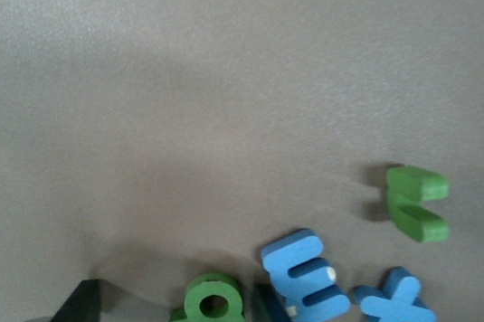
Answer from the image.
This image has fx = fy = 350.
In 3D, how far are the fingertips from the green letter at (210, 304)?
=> 24 millimetres
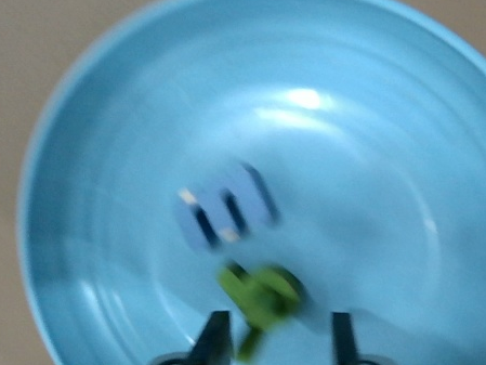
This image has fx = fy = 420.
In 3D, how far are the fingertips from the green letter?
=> 20 millimetres
